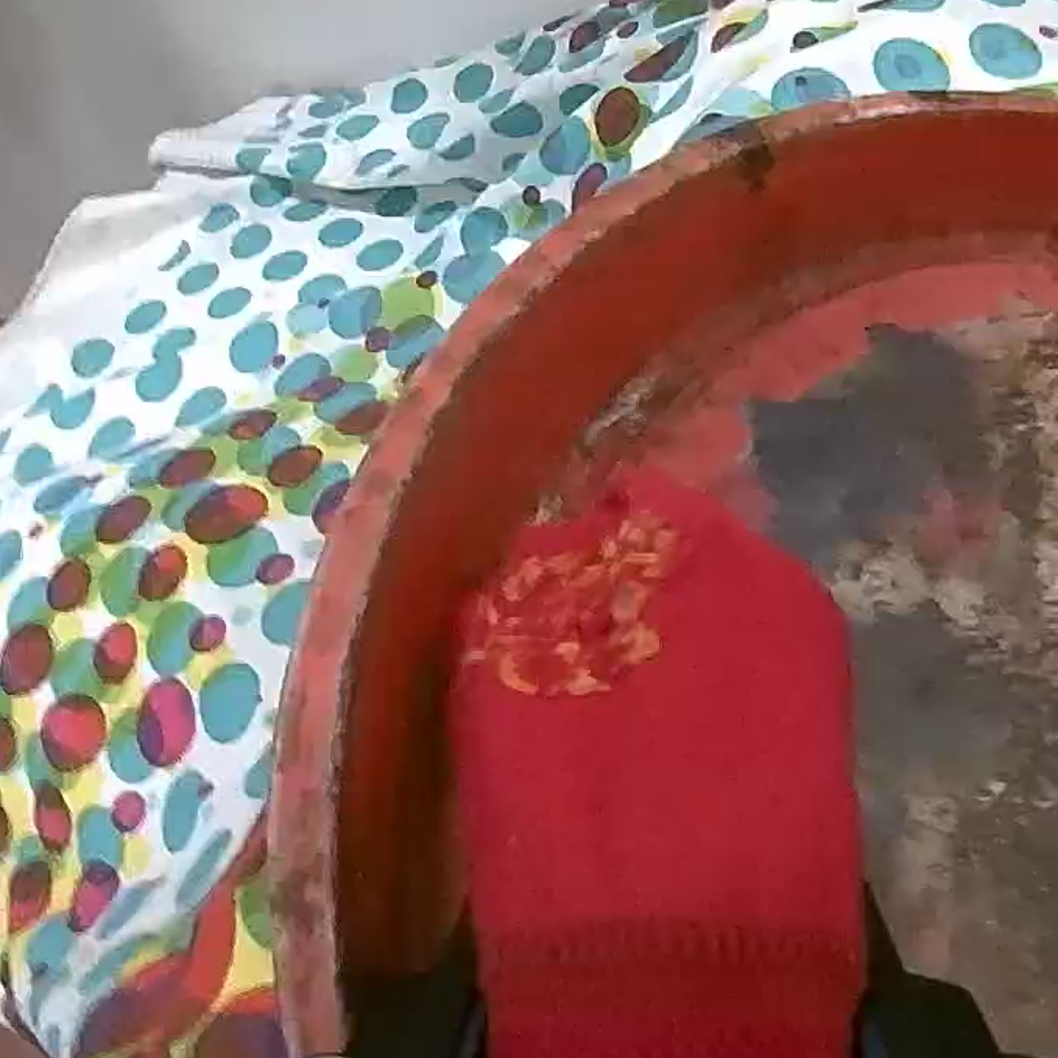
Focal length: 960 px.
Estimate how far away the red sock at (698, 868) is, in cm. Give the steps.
Physical size ≈ 4.3 cm
Edges: (470, 885), (860, 857)
Size in the image = sqrt((860 - 470)^2 + (885 - 857)^2) = 391 px
Distance = focal length * physical size / size in the image = 960 * 4.3 / 391 = 10.6 cm
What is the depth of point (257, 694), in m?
0.26
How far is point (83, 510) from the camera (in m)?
0.29
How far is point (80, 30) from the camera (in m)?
0.48
